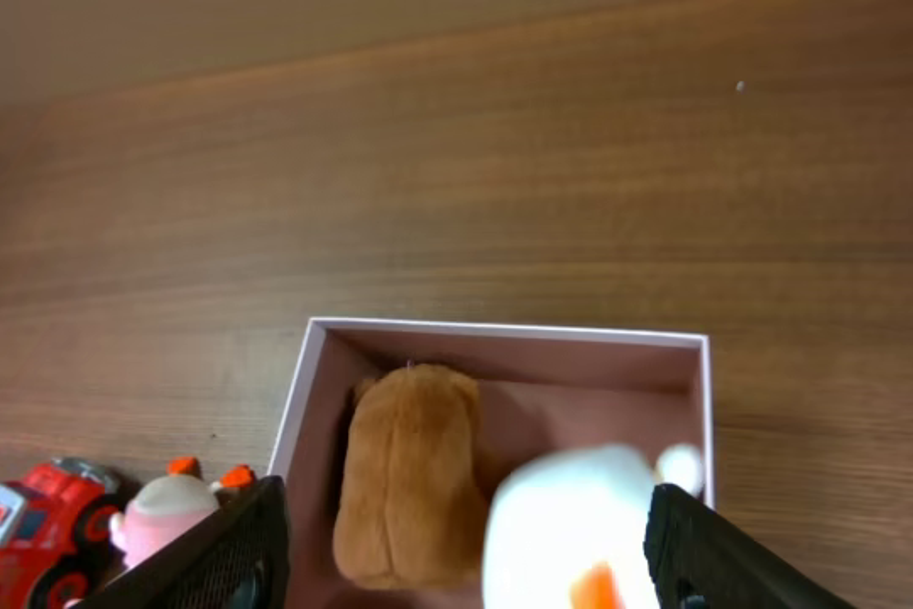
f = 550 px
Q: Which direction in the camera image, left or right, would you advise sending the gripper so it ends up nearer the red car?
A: left
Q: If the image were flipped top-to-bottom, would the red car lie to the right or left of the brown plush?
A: left
